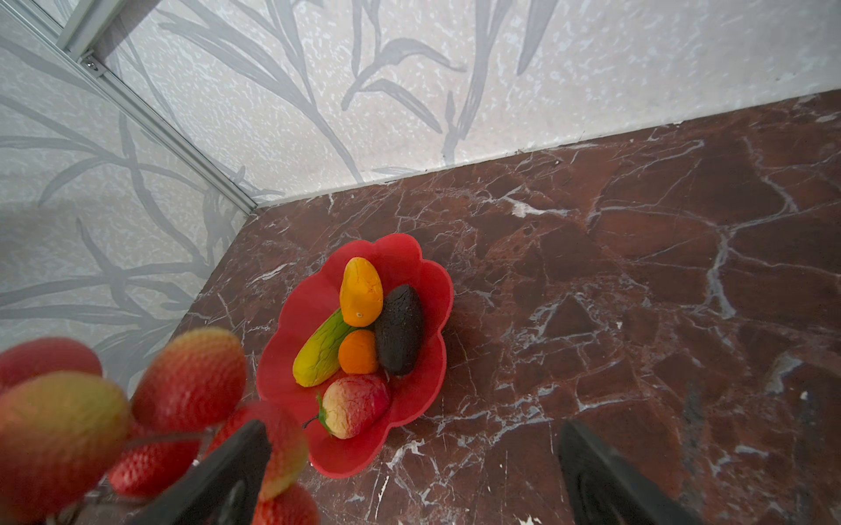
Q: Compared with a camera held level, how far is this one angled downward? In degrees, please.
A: 46°
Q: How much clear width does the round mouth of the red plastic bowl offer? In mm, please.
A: 233 millimeters
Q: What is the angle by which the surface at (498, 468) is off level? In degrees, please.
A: 0°
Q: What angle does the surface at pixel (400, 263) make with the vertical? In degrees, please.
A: 47°
